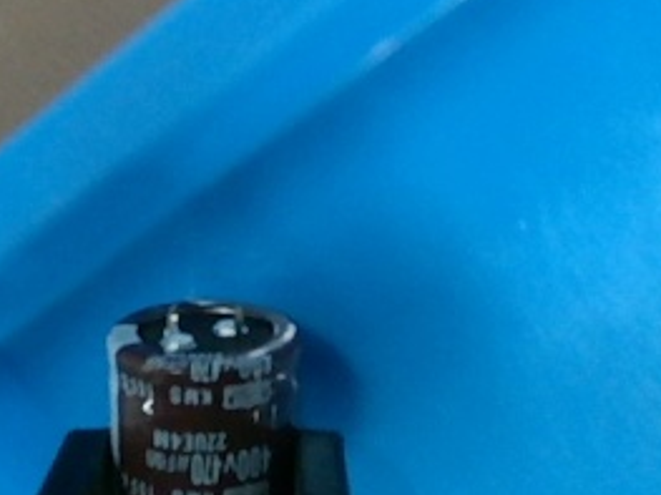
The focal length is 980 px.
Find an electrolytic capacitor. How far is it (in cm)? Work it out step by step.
Location: (197, 405)
Endpoints: (119, 474), (295, 474)
Size in pixels = 295 - 119 = 176 px
Actual size: about 2.6 cm
Depth = focal length * actual size / size in pixels = 980 * 2.6 / 176 = 14.5 cm
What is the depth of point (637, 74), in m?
0.148
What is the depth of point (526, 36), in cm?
15.0
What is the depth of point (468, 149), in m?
0.155
